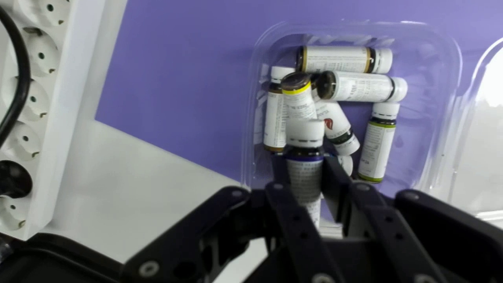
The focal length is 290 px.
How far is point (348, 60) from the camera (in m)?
0.242
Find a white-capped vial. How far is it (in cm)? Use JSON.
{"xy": [276, 114], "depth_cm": 26.4}
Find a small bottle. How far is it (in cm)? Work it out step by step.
Position in the image: (381, 126)
Edges: (364, 138), (391, 144)
Apparent size = sqrt((391 - 364)^2 + (144 - 138)^2) = 28 px
True size: about 2.4 cm
Depth = focal length * true size / apparent size = 290 * 2.4 / 28 = 24.9 cm
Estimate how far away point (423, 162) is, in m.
0.303
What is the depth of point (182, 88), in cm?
28.3
